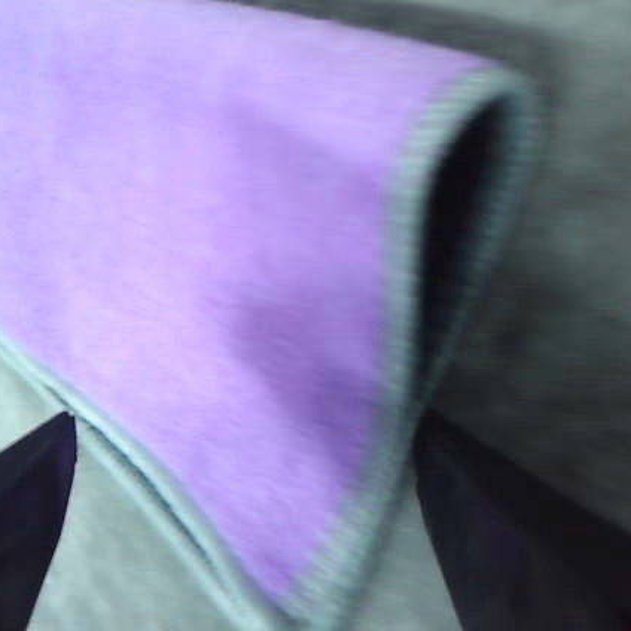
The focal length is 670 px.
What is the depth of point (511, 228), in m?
0.111
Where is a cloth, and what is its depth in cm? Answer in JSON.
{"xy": [220, 220], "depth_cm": 14.8}
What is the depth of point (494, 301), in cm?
11.3
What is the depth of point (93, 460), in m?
0.200
